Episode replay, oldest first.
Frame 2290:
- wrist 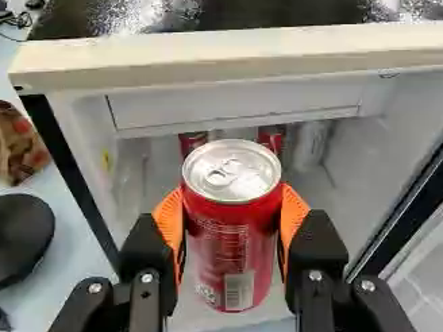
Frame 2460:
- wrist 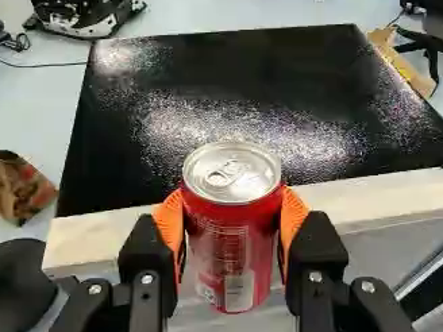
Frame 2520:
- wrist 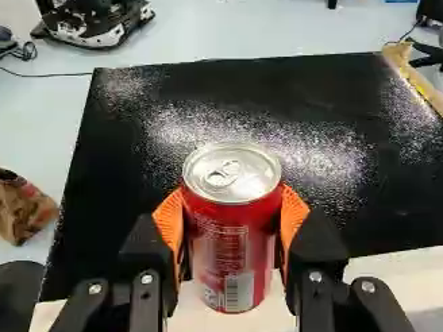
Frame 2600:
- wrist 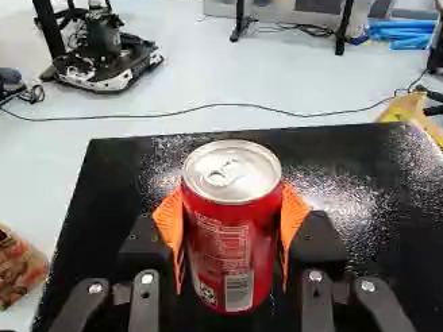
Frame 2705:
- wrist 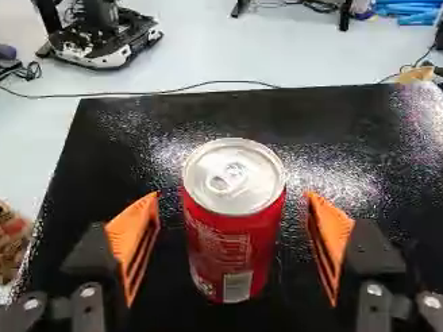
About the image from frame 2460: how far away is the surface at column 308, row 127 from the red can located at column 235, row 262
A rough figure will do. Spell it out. Twenty-six centimetres
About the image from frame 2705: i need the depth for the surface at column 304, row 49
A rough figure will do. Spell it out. Two hundred twenty-one centimetres
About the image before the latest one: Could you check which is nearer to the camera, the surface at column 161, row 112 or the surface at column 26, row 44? The surface at column 161, row 112
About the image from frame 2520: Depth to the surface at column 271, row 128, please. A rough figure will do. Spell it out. Forty centimetres
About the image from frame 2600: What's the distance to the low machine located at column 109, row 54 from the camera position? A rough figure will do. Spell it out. Two hundred three centimetres
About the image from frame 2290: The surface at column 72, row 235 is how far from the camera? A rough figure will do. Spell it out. One hundred three centimetres
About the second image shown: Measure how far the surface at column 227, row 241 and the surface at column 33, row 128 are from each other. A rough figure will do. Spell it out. One hundred sixty-three centimetres
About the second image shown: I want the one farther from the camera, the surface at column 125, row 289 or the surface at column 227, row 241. The surface at column 227, row 241
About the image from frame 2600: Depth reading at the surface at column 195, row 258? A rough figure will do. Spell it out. Nineteen centimetres
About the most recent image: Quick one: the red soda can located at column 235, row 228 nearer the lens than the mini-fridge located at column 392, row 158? Yes
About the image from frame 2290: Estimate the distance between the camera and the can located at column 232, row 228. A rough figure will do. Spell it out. Seventeen centimetres
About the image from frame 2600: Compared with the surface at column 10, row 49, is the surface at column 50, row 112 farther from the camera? No
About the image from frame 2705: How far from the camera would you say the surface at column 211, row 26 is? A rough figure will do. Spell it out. Two hundred forty-four centimetres
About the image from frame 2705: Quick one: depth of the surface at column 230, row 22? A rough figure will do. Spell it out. Two hundred forty-eight centimetres
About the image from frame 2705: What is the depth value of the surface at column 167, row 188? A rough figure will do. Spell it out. Thirty centimetres
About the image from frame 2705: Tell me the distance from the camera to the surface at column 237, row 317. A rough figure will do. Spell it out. Twenty-two centimetres
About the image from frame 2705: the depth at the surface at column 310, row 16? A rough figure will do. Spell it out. Two hundred sixty-one centimetres
